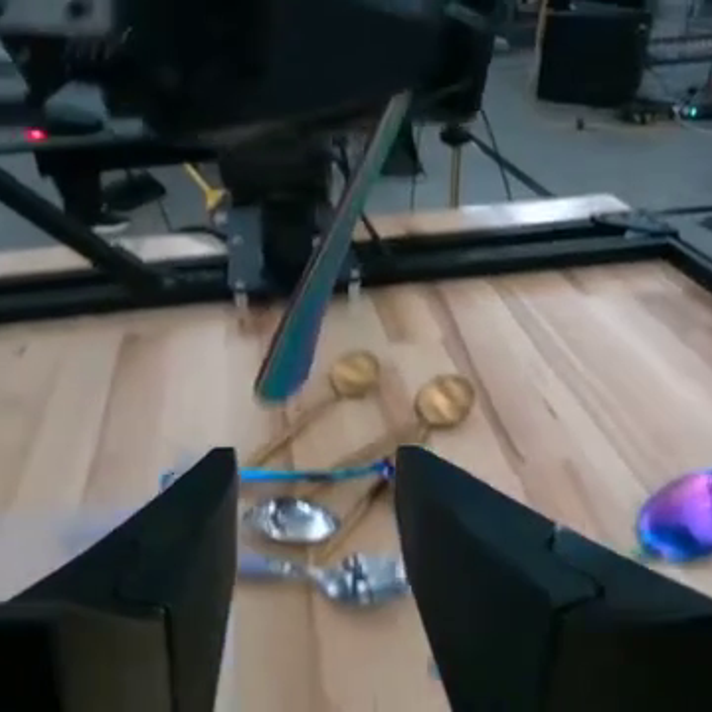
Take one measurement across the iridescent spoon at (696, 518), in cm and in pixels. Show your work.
True span ≈ 4.3 cm
Edge pixels: (688, 475), (704, 556)
Span in pixels = √((704 − 688)² + (556 − 475)²) = 83 px
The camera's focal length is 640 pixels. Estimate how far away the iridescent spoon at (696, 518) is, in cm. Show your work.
Depth = focal length × true span / span in pixels = 640 × 4.3 / 83 = 33.2 cm
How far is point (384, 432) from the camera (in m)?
0.44
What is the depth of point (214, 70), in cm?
15.7
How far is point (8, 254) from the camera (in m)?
0.74
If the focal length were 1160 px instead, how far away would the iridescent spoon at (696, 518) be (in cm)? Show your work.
Depth = focal length × true span / span in pixels = 1160 × 4.3 / 83 = 60.1 cm
